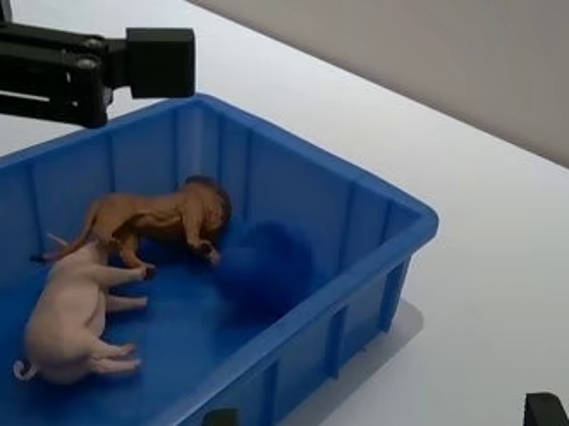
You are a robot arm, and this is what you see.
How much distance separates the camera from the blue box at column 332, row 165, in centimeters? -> 37.4 cm from the camera.
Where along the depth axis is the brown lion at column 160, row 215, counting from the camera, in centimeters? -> 38.4 cm, roughly.
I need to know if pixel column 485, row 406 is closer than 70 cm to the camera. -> Yes.
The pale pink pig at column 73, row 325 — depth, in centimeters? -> I'd say 31.7 cm.
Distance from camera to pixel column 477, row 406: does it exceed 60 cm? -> No.
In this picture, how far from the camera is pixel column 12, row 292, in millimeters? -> Its depth is about 365 mm.
